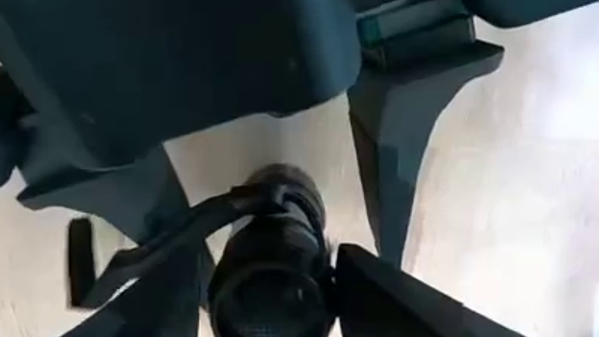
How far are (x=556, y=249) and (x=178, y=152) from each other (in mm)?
176

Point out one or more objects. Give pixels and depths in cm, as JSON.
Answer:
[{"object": "tabletop", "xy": [536, 219], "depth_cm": 23.3}, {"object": "upright flashlight", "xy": [270, 282], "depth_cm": 9.6}]

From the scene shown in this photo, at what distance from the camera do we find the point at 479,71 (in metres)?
0.15

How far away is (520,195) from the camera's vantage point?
0.760ft

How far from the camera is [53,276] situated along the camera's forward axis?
212mm

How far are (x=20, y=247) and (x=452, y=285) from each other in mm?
203

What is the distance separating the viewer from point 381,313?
84mm

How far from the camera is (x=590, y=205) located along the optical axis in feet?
0.76

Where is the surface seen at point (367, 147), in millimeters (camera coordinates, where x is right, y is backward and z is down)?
(23, -172, -7)

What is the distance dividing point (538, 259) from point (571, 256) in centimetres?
1.4

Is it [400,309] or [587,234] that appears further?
[587,234]

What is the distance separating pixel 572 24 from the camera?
0.22 meters

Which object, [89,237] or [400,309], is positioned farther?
[89,237]

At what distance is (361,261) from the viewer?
9.8 cm

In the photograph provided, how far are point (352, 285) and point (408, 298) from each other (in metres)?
0.02

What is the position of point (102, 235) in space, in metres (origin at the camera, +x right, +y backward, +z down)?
(-0.089, -0.208, 0.030)

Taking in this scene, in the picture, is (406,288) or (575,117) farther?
(575,117)

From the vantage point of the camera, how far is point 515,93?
225mm
